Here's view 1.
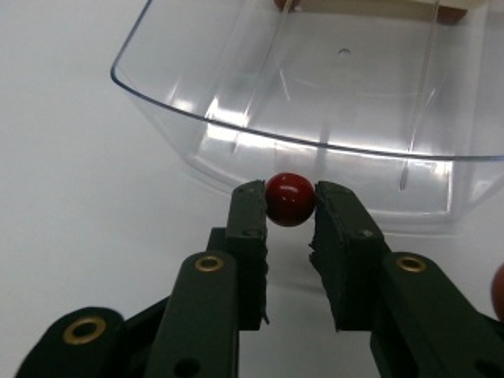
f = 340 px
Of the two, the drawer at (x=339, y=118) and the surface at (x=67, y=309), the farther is the drawer at (x=339, y=118).
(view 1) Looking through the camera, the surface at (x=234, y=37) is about 212 mm away.
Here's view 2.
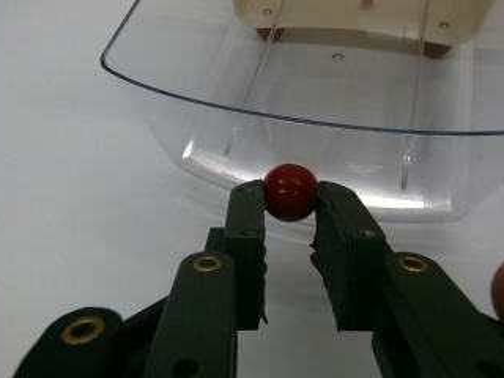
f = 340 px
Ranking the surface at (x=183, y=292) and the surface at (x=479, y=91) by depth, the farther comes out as the surface at (x=479, y=91).
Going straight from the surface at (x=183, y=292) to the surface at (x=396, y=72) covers 175 mm.
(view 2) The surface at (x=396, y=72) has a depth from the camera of 186 mm.
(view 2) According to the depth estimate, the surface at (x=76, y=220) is 164 mm from the camera.
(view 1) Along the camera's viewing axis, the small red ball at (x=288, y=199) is 99 mm out.
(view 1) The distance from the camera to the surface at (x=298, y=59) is 193 mm.
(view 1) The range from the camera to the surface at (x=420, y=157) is 144 mm.
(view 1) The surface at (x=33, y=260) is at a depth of 153 mm.
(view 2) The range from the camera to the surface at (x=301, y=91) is 187 mm.
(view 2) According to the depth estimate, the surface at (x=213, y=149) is 175 mm from the camera.
